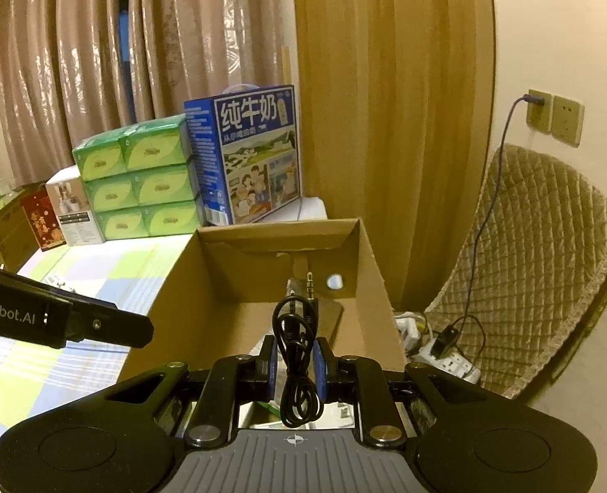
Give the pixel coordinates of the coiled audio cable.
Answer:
(298,356)

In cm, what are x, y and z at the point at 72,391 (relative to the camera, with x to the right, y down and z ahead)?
(-30.4, 18.4, 28.6)

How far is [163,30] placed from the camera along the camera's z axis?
3.522 ft

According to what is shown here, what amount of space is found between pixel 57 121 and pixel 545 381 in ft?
7.052

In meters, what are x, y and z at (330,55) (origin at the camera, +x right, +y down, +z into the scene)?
(0.059, -0.400, 0.554)

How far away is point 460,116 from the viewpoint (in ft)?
2.068

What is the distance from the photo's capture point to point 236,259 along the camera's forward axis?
0.386m

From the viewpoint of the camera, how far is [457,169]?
0.705 meters

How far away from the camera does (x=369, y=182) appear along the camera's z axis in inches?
28.07

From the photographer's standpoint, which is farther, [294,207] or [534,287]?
[294,207]

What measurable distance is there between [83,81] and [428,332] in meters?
1.798

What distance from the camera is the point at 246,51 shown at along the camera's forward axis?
3.773 ft

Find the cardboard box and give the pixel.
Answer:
(372, 281)

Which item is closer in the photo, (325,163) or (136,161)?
(136,161)

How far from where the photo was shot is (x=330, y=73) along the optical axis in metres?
0.576

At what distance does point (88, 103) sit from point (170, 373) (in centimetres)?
168.7

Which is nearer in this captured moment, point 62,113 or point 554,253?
point 554,253

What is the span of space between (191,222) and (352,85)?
444 millimetres

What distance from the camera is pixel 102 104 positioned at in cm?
116.4
